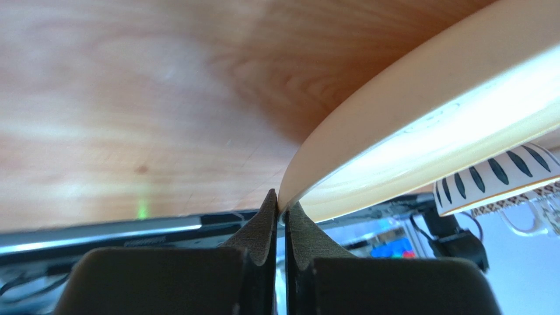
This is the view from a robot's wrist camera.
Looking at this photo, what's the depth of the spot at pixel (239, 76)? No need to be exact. 104mm.
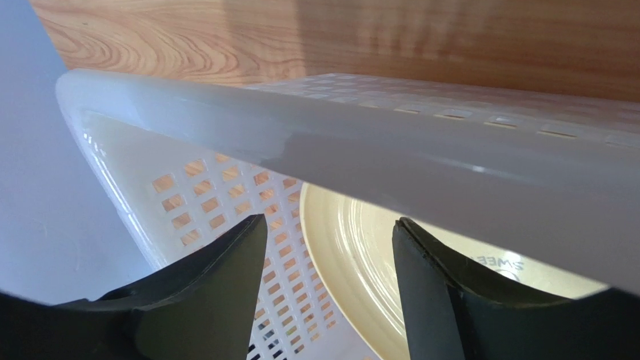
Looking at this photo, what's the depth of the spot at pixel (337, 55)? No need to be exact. 172mm.
